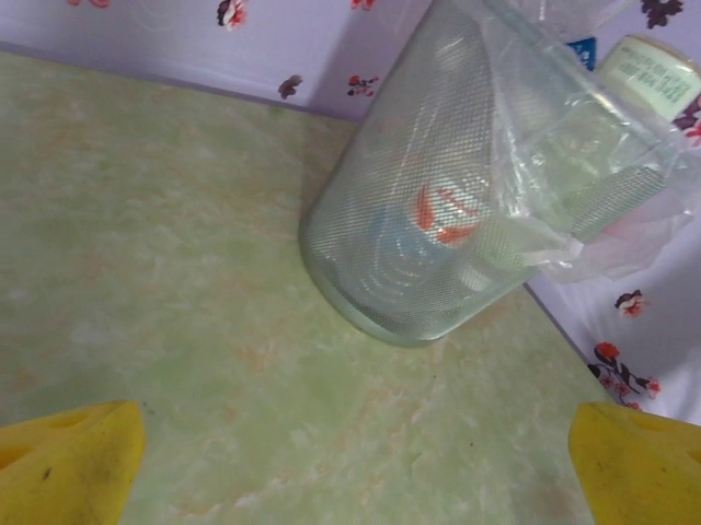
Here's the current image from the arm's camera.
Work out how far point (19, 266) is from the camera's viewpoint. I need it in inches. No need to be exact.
Roughly 11 inches
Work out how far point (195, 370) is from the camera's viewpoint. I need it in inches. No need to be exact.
Roughly 12 inches
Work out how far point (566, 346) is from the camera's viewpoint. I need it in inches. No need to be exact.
Roughly 26 inches
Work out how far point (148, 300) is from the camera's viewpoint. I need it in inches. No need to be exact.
Roughly 13 inches
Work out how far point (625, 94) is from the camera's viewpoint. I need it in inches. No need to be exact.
Roughly 12 inches
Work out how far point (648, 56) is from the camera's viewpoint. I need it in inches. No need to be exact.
Roughly 11 inches
